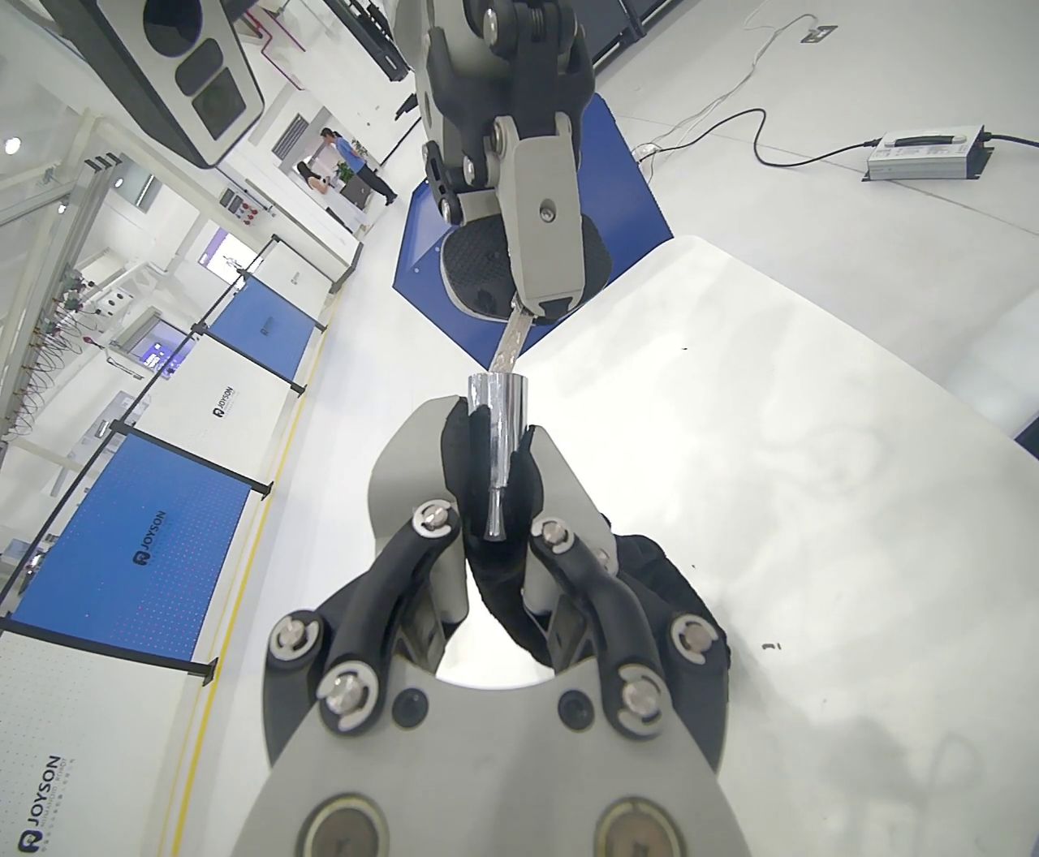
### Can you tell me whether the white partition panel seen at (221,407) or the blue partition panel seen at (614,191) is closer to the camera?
The blue partition panel

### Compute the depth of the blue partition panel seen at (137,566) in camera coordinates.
90.3 in

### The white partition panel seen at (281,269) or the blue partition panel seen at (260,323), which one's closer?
The blue partition panel

